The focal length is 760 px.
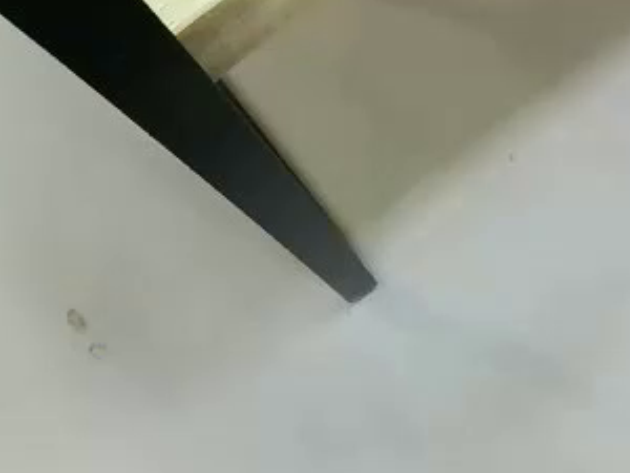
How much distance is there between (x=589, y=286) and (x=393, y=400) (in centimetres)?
7.4

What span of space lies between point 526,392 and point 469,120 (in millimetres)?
93

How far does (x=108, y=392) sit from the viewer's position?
0.795 feet

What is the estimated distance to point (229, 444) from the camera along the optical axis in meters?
0.233

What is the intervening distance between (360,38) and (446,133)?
4.7 centimetres

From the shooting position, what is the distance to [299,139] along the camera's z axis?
0.261m

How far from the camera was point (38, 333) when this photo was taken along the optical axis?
25.1 cm

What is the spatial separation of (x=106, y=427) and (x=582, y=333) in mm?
160

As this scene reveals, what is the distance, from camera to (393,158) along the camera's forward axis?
0.255 m

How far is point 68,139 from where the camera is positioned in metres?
0.272

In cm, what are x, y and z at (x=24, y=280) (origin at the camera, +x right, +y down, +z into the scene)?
(-10.4, 1.3, 25.8)

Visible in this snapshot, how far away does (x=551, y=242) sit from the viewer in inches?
9.53

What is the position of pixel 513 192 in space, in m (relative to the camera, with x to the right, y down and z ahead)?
(0.066, -0.016, 0.248)

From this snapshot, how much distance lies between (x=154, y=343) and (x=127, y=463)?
41 millimetres

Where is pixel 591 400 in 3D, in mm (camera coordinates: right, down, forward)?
(88, 50, 225)

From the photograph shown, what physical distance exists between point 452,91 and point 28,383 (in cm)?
17.8

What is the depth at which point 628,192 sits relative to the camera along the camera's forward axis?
0.801 ft

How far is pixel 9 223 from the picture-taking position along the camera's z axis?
265 mm
